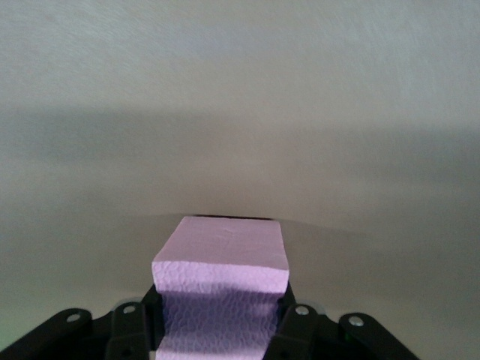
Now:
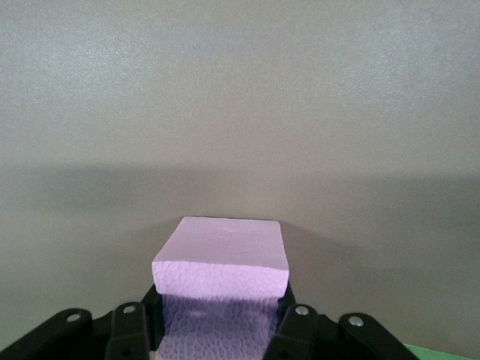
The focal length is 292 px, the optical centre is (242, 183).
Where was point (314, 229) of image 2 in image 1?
[310, 270]
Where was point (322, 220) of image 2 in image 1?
[318, 263]
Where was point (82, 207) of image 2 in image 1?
[90, 243]
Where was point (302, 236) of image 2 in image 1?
[299, 276]
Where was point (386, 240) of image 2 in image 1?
[375, 282]
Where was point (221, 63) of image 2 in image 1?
[227, 119]
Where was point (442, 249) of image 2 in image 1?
[425, 290]
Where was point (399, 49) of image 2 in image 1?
[403, 115]
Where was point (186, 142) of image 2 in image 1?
[191, 191]
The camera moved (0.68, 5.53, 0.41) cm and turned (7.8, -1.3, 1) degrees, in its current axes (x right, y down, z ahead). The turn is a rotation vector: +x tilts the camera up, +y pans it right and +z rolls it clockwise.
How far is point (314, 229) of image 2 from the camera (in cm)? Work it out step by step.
Same point in image 1: (310, 270)
Lens distortion: small
With the camera's turn undone = (310, 270) rotated by (-7.8, 1.3, -1) degrees = (323, 315)
Shift in y = 315 - 229 = 86 px
Pixels from centre = 315 - 183 = 132 px
Depth = (focal length * move down - pixels from centre * move ahead) / shift = (292 * 5.53 - 132 * 0.41) / 86 = (1614.76 - 54.12) / 86 = 1560.64 / 86 = 18.1 cm
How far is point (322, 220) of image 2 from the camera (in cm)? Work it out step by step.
Same point in image 1: (318, 263)
Lens distortion: small
With the camera's turn undone = (318, 263) rotated by (-7.8, 1.3, -1) degrees = (331, 307)
Shift in y = 307 - 220 = 87 px
Pixels from centre = 307 - 183 = 124 px
Depth = (focal length * move down - pixels from centre * move ahead) / shift = (292 * 5.53 - 124 * 0.41) / 87 = (1614.76 - 50.84) / 87 = 1563.92 / 87 = 18.0 cm
